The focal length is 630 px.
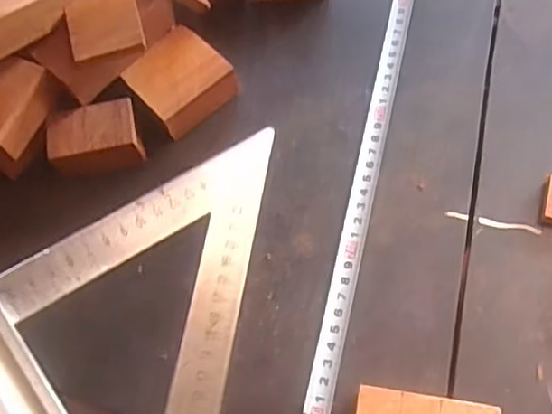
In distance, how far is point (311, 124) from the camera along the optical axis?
431mm

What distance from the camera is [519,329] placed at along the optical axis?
360 millimetres

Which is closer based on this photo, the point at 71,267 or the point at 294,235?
the point at 71,267

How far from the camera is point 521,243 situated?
382 millimetres

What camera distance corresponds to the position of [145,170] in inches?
16.97

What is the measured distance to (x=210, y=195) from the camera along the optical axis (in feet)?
1.169

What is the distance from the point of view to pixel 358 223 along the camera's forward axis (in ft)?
1.302

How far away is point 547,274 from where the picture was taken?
1.217 ft

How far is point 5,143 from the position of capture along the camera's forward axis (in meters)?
0.392

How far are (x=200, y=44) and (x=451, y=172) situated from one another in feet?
0.618

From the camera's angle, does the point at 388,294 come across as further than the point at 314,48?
No

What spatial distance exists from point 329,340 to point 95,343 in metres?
0.137

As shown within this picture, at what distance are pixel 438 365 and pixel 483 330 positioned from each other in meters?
0.034

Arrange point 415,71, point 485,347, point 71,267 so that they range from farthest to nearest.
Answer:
point 415,71 > point 485,347 > point 71,267

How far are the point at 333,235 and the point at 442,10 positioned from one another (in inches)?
7.69

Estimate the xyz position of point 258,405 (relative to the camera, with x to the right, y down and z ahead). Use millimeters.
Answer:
(-9, 111, 359)

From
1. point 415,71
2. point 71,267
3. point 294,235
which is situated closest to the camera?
point 71,267

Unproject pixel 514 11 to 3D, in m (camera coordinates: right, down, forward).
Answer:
(0.175, -0.143, 0.451)

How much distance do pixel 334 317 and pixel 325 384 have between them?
0.126 ft

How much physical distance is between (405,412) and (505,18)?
29.0cm

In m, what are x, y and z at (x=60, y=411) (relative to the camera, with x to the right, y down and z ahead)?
(-0.099, 0.095, 0.304)

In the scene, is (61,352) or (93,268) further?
(61,352)

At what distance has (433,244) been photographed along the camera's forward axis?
0.387 metres
